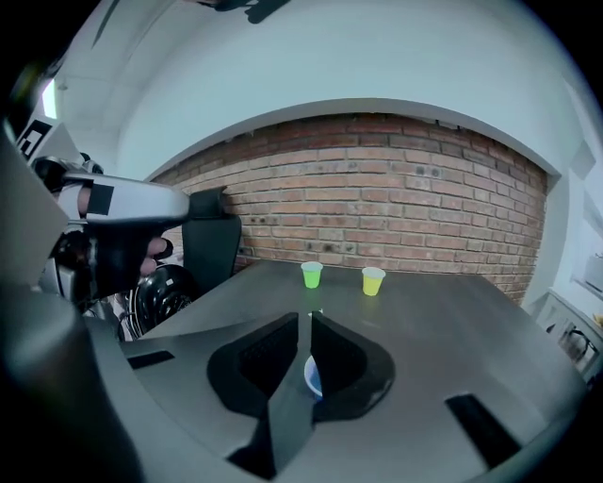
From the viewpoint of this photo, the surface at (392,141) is 431 mm away.
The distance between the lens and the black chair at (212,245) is 638 mm.
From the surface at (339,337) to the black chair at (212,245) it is 733 mm.
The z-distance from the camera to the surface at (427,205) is 447 mm.
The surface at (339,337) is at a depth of 70 mm.
